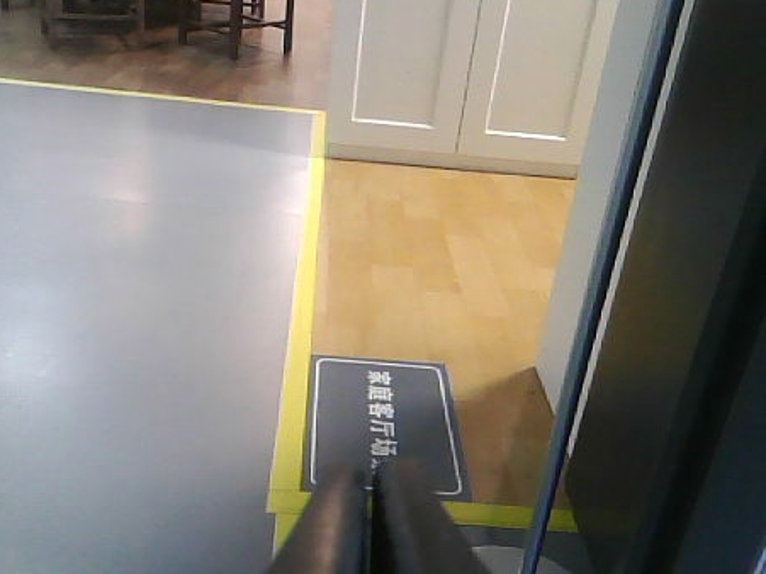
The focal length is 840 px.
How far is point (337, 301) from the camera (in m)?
2.164
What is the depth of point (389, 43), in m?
3.064
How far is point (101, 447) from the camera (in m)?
1.557
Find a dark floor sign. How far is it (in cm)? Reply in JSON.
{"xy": [379, 413], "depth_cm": 173.2}
